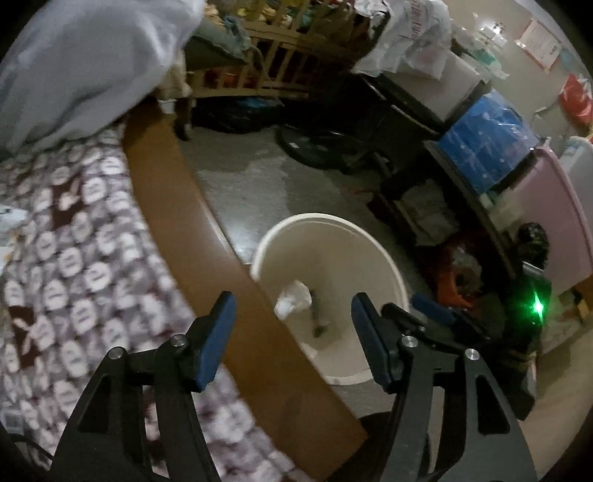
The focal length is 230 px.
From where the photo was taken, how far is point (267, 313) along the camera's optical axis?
177mm

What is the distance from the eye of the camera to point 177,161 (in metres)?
0.219

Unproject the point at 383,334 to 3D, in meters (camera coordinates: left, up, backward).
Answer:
(-0.036, -0.036, -0.081)

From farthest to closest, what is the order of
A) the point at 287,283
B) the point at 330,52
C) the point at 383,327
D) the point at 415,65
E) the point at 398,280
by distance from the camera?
the point at 330,52, the point at 415,65, the point at 287,283, the point at 398,280, the point at 383,327

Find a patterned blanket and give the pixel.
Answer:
(74, 241)

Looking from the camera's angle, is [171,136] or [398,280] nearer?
[171,136]

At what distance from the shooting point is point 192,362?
0.218ft

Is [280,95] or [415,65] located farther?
[280,95]

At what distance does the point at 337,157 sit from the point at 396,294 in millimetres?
892

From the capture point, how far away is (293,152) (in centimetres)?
99.9

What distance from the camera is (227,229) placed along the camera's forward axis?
0.714 m

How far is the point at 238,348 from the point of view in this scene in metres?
0.154

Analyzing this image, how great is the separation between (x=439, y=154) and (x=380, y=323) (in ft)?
2.830

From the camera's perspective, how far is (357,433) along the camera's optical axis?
14.5 cm

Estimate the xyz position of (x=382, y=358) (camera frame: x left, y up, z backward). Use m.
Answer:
(-0.032, -0.042, -0.071)

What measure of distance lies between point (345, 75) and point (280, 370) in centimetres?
108.4

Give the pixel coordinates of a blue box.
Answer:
[485, 144]

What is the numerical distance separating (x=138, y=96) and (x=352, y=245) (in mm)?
401

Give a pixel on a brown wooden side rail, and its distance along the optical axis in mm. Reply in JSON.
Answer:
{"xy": [178, 207], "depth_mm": 193}

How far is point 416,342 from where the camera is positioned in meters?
0.071
